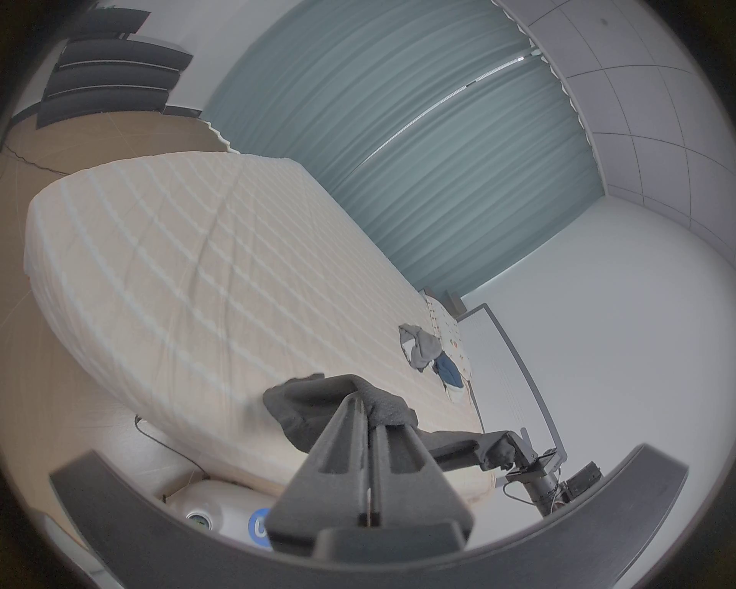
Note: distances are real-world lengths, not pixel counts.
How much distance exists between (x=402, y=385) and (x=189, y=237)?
0.767 m

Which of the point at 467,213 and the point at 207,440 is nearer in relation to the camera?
the point at 207,440

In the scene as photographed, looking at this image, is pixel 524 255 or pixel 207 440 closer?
pixel 207 440

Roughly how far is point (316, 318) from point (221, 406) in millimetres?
327

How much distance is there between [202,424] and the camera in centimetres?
20.7

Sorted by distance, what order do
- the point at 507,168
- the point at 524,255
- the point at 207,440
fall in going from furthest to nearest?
the point at 524,255 → the point at 507,168 → the point at 207,440

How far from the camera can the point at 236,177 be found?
0.564 m

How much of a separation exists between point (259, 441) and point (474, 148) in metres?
2.077

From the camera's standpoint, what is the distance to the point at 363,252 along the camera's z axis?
3.881ft

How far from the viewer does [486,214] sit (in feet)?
5.180

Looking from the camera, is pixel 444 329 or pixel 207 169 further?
pixel 444 329

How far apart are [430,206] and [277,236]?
56.63 inches

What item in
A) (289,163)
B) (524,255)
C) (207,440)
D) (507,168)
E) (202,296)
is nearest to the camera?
(207,440)

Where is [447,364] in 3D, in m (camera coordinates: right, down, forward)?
(0.436, 0.381, 0.990)

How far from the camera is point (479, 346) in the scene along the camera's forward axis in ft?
4.930

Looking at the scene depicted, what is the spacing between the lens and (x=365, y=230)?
69.15 inches

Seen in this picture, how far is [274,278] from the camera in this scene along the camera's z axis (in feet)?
1.594

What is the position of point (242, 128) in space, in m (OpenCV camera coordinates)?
(-1.131, -1.503, 1.279)

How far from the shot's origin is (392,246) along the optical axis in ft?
5.979

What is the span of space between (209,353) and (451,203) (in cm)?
186.5

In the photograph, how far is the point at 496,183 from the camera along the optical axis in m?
1.417

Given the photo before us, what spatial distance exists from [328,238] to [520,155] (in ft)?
6.052

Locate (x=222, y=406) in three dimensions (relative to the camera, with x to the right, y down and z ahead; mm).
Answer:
(-224, 174, 240)
